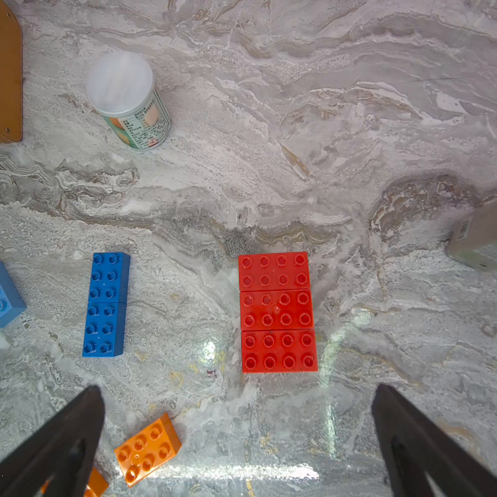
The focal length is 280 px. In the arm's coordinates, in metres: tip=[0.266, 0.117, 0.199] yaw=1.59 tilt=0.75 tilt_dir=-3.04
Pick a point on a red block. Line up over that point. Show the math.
Red block: pixel (272, 351)
Where the gripper would land: (250, 360)
Offset right in the image ≈ 0.019 m
Offset up in the image ≈ 0.008 m
Image right, in the arm's axes = (cos(yaw), sin(yaw)) = (cos(1.59), sin(1.59)) = (-0.019, 1.000)
Image up, in the arm's axes = (-sin(yaw), cos(yaw)) = (-1.000, -0.019)
Move = offset right × image right + offset up × image up = 0.019 × (-0.019, 1.000) + 0.008 × (-1.000, -0.019) = (-0.008, 0.019) m
New position = tip + move = (0.266, 0.117) + (-0.008, 0.019) = (0.258, 0.136) m
Length of the move = √((-0.008)² + 0.019²) = 0.021 m
Lined up before moving (within 0.02 m)? 0.021 ≥ 0.02, so no
